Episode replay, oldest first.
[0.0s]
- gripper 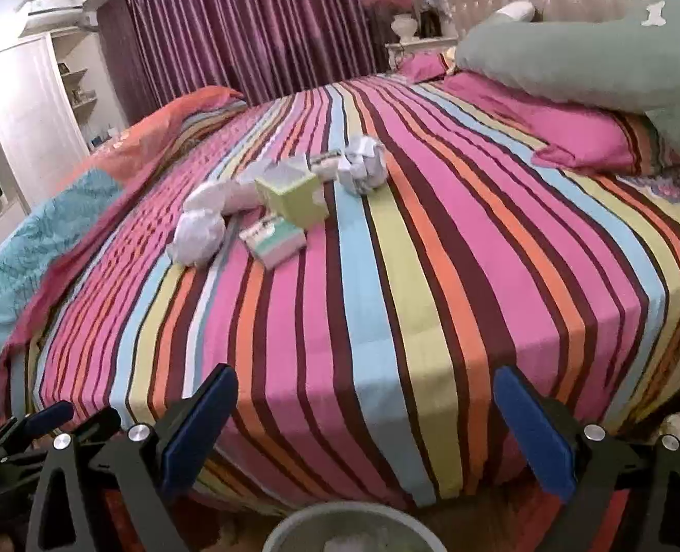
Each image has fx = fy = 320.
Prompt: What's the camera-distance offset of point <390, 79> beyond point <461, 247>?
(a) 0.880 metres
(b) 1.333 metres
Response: a

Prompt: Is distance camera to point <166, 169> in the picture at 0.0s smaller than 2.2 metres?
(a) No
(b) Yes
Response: b

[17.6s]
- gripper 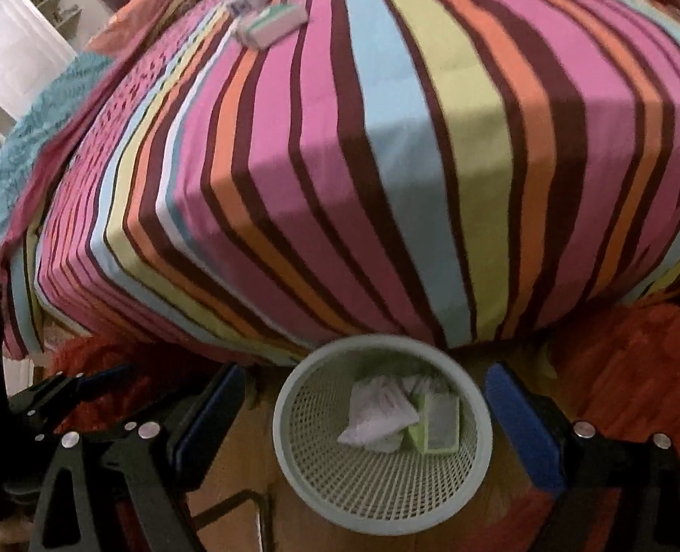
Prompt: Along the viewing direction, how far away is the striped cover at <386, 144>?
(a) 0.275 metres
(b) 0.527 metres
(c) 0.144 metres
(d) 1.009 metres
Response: c

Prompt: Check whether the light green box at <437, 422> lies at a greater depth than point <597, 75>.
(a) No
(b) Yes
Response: b

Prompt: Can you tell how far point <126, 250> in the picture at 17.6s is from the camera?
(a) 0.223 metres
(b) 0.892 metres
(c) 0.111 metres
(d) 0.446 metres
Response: a

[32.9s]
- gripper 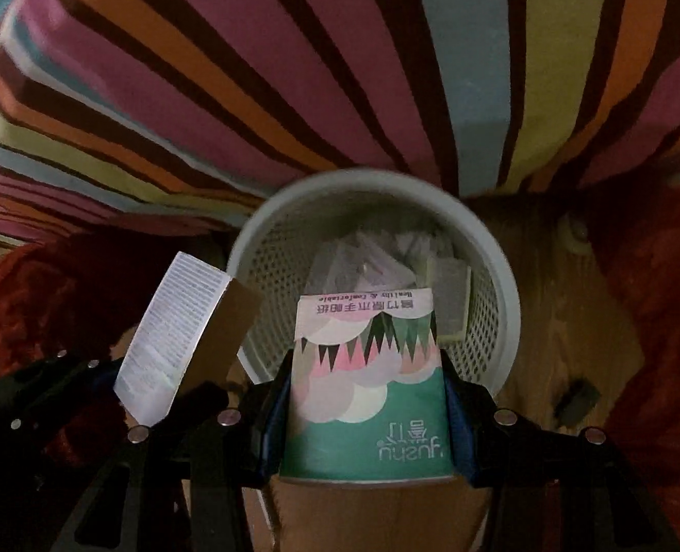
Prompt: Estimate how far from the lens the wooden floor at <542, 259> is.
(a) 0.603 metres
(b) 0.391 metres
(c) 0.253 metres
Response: b

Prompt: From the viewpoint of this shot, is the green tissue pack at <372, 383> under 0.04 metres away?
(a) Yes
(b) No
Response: b

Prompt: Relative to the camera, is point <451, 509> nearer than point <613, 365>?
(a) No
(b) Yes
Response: a

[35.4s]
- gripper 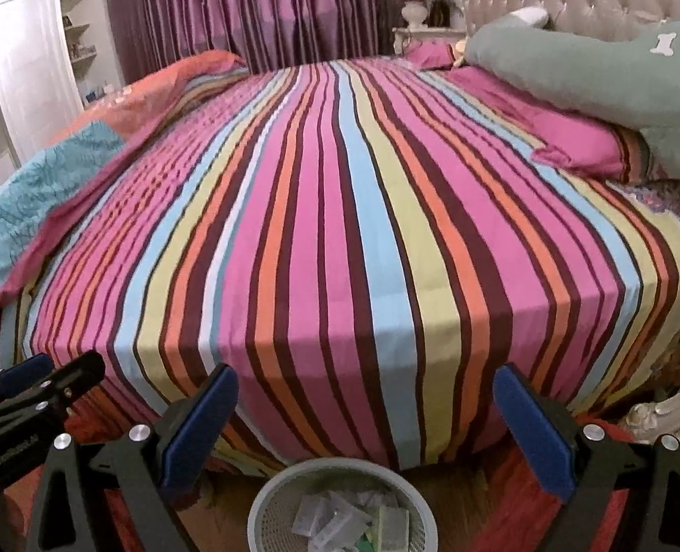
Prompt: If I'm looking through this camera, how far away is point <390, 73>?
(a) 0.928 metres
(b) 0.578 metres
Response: a

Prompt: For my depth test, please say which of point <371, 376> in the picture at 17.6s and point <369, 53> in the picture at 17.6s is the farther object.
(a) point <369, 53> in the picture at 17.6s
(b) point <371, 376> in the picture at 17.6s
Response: b

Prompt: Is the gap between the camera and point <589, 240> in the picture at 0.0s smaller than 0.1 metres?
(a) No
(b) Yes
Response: a

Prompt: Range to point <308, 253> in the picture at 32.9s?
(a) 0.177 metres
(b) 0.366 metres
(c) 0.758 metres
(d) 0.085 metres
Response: b

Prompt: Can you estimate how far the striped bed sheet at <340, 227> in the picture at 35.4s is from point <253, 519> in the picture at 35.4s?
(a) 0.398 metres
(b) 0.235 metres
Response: a

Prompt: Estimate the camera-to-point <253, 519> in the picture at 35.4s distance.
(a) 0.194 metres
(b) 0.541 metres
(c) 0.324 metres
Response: c

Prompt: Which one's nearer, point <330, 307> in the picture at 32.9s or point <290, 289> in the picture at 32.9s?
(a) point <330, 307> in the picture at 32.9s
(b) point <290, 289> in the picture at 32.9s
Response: a

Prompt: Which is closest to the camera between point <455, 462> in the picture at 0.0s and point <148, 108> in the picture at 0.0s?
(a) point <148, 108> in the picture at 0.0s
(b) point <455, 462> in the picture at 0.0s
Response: b

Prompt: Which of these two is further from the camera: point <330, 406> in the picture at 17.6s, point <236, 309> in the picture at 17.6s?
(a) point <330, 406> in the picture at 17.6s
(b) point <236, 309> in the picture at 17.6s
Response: a

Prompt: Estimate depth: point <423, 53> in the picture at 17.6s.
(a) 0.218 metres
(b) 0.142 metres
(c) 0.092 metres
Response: b

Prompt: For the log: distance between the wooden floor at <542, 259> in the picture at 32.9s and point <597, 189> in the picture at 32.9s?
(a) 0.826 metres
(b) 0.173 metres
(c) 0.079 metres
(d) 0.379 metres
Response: b

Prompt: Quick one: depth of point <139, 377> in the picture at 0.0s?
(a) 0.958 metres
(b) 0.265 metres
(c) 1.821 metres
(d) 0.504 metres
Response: b

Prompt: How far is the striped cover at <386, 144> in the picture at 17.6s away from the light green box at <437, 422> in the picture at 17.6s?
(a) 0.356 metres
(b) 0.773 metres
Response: a

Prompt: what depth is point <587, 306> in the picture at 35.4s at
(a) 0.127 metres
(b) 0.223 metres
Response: b

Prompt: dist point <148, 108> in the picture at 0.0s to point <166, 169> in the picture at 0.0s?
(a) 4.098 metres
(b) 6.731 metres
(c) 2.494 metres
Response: c

